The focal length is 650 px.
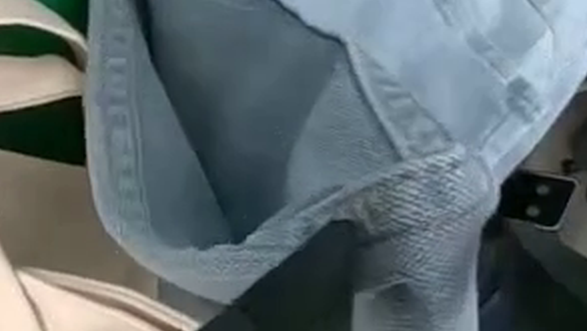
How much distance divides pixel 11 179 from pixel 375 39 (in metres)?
0.186

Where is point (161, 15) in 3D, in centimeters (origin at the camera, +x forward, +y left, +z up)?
(22.2, 4.4, 5.1)

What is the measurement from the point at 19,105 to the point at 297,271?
0.467 ft

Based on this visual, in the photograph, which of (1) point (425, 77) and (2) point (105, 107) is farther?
(1) point (425, 77)

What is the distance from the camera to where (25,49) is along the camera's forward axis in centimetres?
20.7

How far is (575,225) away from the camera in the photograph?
0.396m

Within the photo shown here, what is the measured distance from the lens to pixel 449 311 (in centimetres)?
10.9

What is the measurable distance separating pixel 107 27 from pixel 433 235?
147mm

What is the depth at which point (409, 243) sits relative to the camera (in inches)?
4.07

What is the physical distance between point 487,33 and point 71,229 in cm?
27.2

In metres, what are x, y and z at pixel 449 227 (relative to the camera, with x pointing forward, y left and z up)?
(0.102, -0.025, -0.010)

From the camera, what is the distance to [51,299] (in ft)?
0.577

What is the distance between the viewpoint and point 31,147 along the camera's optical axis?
21.1 cm

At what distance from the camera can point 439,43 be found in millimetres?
356

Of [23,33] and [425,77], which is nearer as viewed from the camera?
[23,33]

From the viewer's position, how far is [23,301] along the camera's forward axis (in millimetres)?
177

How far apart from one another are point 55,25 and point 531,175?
324mm

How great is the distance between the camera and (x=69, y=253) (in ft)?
0.682

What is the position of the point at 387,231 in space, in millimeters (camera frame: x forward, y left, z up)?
(104, -15, -11)

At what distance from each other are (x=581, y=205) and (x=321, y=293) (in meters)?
0.370
